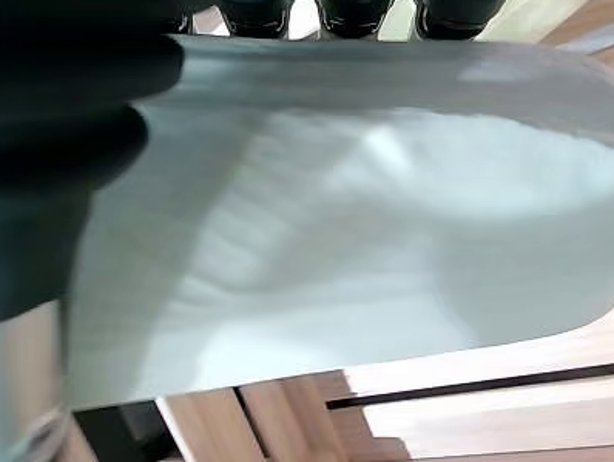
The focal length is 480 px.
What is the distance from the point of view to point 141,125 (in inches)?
2.63

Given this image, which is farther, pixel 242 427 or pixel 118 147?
pixel 242 427

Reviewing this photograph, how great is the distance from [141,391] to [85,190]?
0.050 m

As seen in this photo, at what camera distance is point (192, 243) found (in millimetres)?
87

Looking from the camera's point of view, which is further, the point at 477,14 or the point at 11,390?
the point at 477,14

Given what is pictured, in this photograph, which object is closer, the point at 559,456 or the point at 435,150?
the point at 435,150

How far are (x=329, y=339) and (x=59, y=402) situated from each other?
0.053 metres

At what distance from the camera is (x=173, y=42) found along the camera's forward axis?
0.216 feet

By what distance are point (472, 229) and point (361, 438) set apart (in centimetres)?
43.3

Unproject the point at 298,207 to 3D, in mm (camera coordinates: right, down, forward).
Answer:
(-2, -4, 90)

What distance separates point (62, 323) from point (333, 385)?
44.6 centimetres

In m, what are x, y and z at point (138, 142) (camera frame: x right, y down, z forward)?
(-0.023, -0.012, 0.066)

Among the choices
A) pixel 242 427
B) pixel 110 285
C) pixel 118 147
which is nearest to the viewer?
pixel 118 147

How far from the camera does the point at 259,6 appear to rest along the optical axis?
0.368 ft

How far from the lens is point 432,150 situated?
94 mm

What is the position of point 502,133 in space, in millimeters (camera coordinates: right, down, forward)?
(38, -19, 97)

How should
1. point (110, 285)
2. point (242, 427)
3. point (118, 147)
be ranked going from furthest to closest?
point (242, 427)
point (110, 285)
point (118, 147)

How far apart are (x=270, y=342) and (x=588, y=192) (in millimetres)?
75

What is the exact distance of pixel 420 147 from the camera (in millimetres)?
93

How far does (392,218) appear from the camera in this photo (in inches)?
3.78

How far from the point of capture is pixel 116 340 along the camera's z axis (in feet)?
0.298

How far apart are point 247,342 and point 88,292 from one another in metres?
0.032

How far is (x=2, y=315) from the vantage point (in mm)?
60
